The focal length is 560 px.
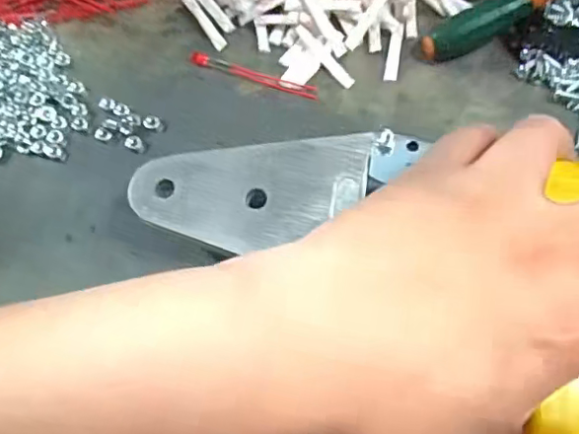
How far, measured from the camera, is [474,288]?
0.15m

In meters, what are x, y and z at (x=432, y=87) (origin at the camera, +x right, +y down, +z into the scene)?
(0.068, -0.062, 0.265)

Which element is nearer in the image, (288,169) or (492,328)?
(492,328)

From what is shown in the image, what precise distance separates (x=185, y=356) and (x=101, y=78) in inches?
6.74

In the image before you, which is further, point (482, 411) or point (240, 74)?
point (240, 74)

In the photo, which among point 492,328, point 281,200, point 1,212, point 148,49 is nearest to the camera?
point 492,328

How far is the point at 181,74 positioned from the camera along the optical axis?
10.67 inches

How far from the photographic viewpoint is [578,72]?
25.7 cm

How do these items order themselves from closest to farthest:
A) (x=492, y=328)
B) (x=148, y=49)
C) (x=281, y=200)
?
(x=492, y=328)
(x=281, y=200)
(x=148, y=49)

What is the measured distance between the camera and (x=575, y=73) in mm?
257

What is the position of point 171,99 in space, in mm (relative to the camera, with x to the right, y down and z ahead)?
(-56, -56, 266)

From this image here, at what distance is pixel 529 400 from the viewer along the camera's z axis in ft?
0.51

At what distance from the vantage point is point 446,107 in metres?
0.26

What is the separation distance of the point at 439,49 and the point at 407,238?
0.452 ft

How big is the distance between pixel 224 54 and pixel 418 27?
97mm

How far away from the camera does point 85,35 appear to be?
10.92 inches

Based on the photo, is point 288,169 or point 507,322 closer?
point 507,322

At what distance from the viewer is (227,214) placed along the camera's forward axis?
0.21 meters

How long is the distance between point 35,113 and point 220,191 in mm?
107

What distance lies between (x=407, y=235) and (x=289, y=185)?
0.223 feet

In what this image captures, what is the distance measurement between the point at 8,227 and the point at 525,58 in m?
0.25

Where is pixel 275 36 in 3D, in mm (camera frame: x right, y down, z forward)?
(-7, -88, 273)

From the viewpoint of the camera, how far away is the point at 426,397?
152 millimetres
